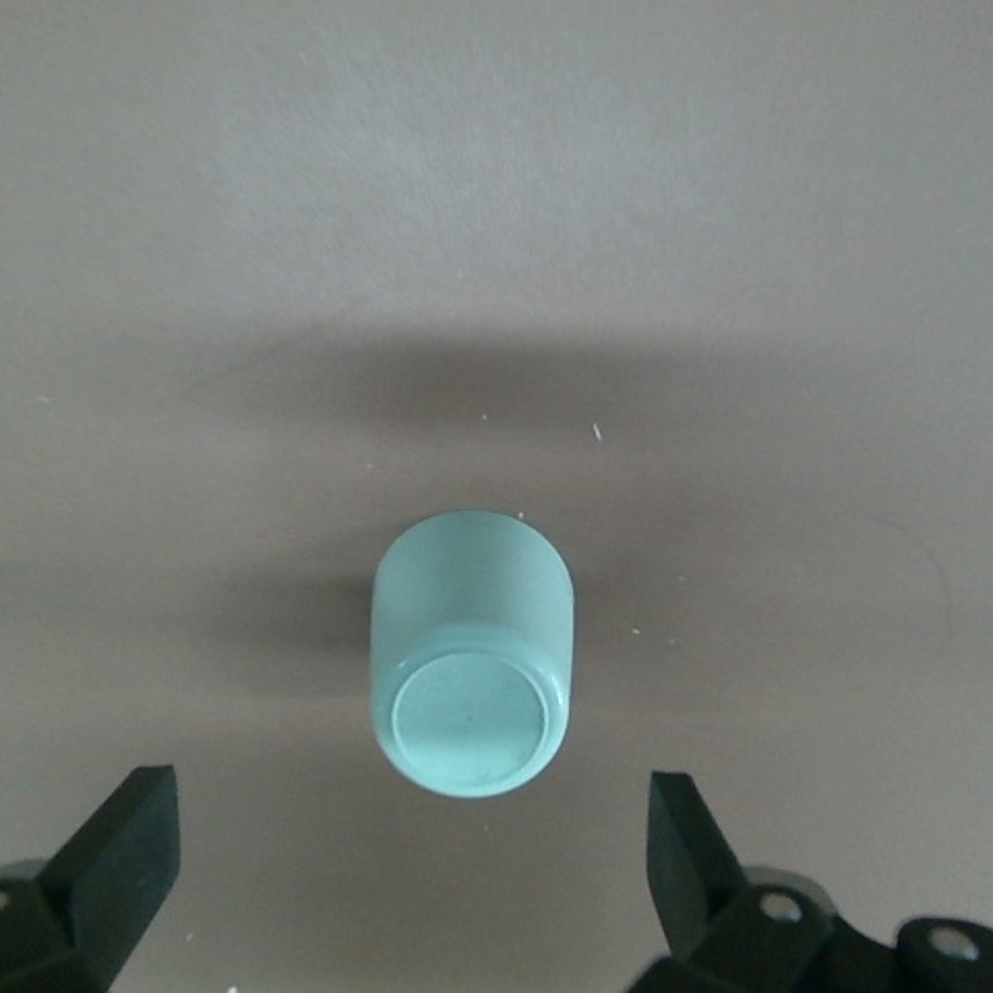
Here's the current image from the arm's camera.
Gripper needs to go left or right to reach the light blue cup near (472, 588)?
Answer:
Right
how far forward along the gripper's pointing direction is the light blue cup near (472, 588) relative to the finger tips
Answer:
0.085 m
